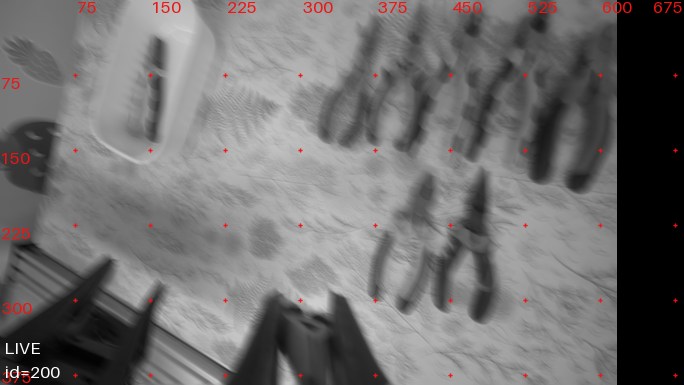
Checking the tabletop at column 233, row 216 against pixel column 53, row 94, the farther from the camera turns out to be pixel column 53, row 94.
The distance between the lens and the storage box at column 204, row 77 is 0.36m.
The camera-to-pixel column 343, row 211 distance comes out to 0.31m.
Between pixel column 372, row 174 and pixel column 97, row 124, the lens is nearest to pixel column 372, row 174.
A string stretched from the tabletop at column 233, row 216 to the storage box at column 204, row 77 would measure 0.22m.
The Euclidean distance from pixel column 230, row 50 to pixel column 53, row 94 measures 0.49m.
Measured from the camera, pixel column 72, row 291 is 0.19m away.
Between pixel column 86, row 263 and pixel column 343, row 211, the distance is 0.55m.
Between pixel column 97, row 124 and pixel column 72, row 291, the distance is 0.29m.
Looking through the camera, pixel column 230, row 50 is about 0.37m away.
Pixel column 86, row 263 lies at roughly 0.46m from the camera.
